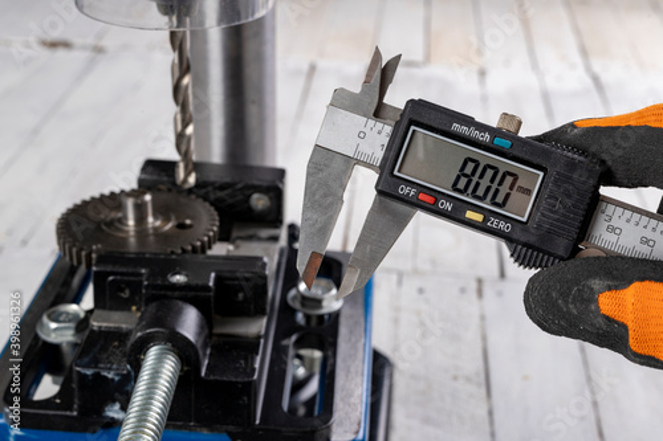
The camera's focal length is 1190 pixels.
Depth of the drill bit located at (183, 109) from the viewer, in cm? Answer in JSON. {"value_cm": 49.4}
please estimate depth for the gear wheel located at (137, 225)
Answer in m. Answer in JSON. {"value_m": 0.480}
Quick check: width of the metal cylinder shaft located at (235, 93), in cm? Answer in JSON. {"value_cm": 3.8}
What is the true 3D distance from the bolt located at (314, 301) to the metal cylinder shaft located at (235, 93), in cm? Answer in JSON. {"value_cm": 11.2}
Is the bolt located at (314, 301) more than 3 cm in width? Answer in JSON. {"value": false}
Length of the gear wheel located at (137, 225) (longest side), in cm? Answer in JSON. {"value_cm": 6.5}
